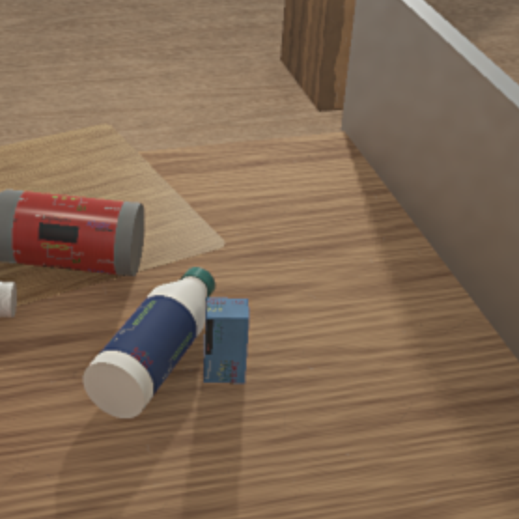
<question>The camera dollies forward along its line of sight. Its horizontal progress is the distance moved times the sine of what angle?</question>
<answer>55 degrees</answer>
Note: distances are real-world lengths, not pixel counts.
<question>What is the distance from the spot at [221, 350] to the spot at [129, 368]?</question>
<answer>3 in</answer>
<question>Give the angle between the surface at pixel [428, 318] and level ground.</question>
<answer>0 degrees</answer>
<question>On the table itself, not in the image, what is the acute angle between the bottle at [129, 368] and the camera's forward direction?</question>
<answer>20 degrees</answer>
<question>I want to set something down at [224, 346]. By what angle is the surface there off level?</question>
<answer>90 degrees</answer>
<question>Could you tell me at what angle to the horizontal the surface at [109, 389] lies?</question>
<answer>90 degrees</answer>
